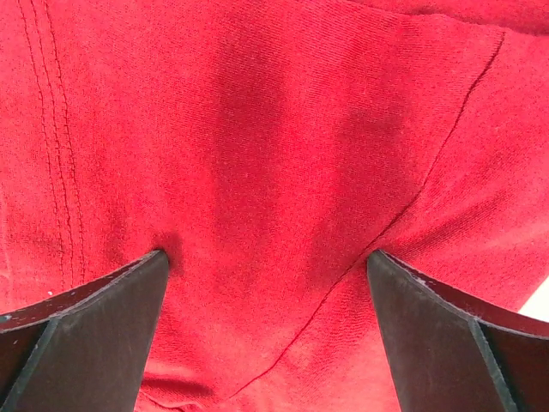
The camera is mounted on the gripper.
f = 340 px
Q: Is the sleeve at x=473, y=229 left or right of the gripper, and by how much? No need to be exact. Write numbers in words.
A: Eighty-two millimetres right
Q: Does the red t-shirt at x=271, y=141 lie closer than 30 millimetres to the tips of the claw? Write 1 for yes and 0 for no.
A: 0
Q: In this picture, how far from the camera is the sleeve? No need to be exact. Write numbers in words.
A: One hundred thirty millimetres
